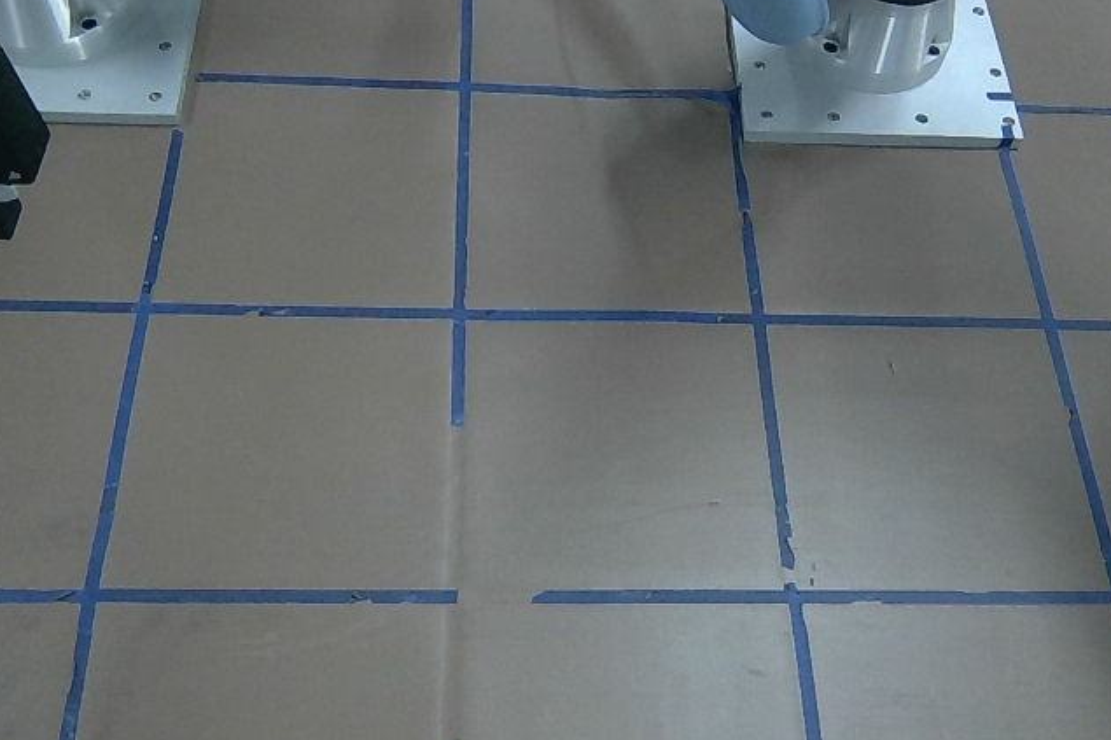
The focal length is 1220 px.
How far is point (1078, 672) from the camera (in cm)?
84.5
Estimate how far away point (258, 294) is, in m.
0.972
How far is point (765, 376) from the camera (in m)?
0.956
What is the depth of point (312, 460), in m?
0.903
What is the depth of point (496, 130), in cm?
106.8
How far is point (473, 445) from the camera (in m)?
0.912
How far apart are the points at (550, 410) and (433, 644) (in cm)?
20.4
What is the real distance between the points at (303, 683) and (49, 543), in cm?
21.1
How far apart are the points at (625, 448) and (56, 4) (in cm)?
61.5
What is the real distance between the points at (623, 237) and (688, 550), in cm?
28.6
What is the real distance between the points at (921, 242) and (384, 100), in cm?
48.4
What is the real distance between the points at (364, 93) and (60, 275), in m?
0.308
